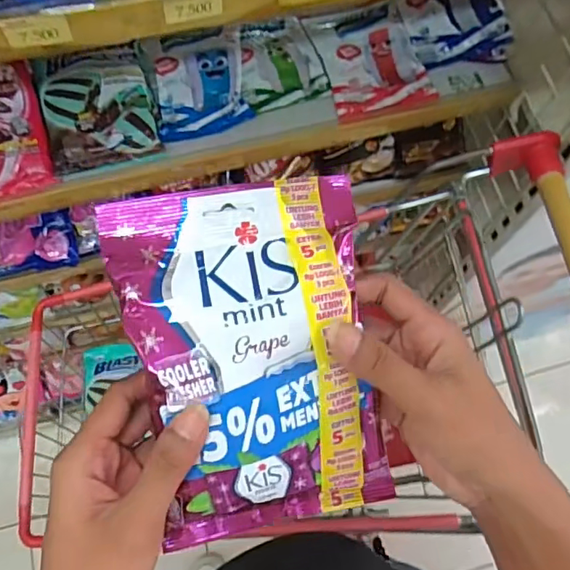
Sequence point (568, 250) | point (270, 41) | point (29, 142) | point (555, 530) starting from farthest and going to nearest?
1. point (270, 41)
2. point (29, 142)
3. point (568, 250)
4. point (555, 530)

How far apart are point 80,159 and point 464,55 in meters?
0.543

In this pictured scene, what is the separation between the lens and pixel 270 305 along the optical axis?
0.273 meters

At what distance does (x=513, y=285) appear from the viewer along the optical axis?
3.472ft

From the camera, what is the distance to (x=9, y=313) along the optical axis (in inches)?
36.60

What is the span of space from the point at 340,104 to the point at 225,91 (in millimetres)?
154

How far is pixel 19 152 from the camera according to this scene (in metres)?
0.647

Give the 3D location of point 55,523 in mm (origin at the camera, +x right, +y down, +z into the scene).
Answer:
(-111, 115, 259)

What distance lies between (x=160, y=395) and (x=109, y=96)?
1.727ft

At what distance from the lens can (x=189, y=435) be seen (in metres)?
0.263

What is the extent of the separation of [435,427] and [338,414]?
0.176ft

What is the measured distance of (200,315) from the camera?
10.51 inches

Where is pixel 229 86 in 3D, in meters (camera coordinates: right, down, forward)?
(-0.073, -0.260, 0.705)

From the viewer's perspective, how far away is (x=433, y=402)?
25.7 centimetres

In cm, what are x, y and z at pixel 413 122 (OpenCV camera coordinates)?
(18.2, -23.1, 76.7)

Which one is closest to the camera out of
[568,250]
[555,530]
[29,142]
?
[555,530]

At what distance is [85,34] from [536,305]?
134.3cm

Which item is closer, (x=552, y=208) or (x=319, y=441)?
(x=319, y=441)

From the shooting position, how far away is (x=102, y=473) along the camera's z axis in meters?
0.271

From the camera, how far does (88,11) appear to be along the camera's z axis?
447 mm

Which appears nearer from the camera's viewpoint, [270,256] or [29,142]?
[270,256]

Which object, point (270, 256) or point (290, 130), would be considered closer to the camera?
point (270, 256)

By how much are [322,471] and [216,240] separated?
0.139 meters
